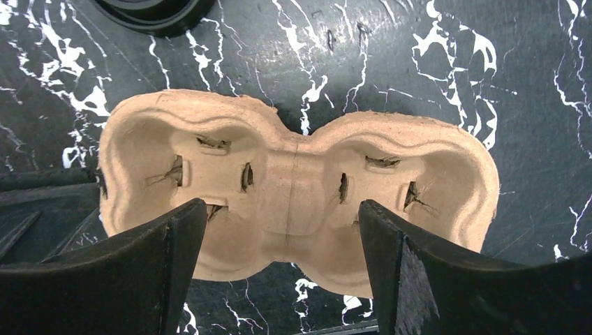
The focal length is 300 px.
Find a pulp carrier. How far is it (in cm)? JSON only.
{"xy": [300, 174], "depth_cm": 16.1}
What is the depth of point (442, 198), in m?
0.179
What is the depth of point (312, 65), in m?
0.208
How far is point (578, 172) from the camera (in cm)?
21.7
